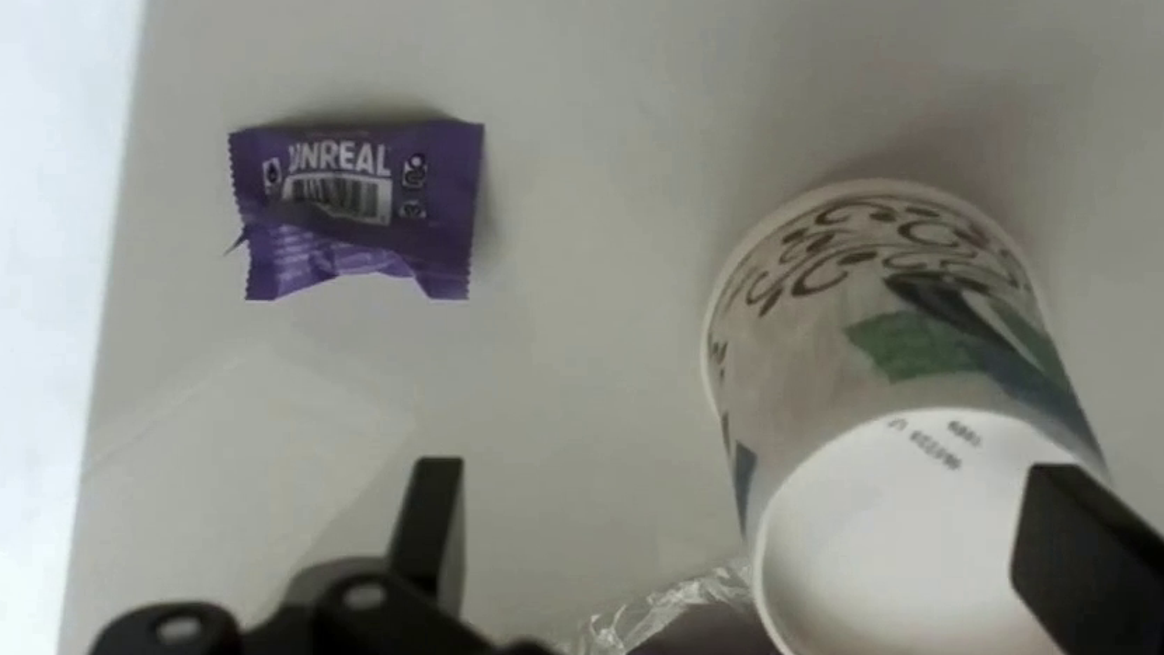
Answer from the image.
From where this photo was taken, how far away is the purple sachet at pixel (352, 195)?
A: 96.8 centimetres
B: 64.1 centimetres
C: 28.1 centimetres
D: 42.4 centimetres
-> C
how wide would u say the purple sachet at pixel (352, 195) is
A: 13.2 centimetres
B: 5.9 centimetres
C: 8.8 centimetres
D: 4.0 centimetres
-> D
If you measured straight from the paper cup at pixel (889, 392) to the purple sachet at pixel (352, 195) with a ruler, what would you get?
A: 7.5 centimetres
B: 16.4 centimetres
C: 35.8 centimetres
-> B
